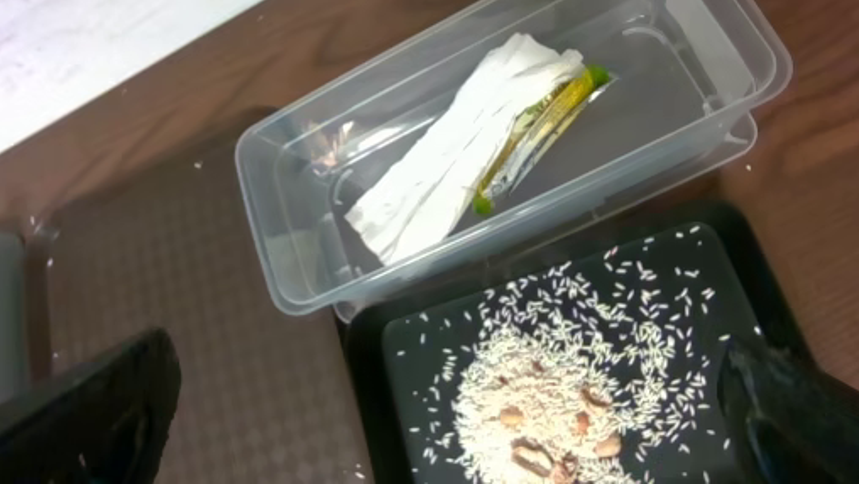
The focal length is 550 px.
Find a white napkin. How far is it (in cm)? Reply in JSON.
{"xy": [403, 215], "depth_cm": 41.0}
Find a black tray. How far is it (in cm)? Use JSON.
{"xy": [719, 249], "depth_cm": 35.6}
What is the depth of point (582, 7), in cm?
37.2
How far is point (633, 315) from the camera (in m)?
0.362
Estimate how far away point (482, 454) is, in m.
0.367
